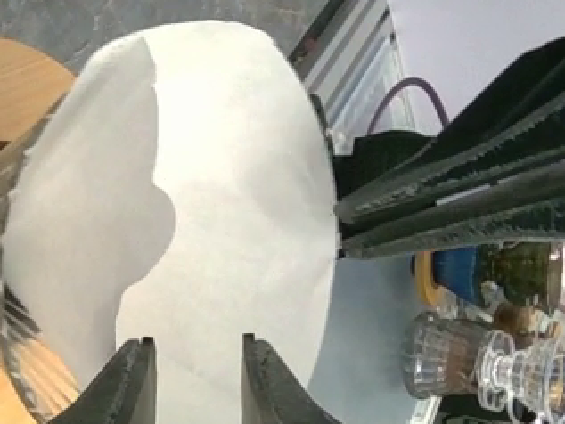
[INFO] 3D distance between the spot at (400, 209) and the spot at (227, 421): 68 millimeters
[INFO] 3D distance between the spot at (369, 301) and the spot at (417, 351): 133 millimeters
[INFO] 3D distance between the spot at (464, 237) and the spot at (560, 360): 788 millimeters
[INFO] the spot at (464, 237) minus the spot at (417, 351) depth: -746 millimeters
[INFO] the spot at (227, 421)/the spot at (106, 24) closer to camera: the spot at (227, 421)
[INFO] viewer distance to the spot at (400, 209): 198 millimeters
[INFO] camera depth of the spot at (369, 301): 846 millimeters
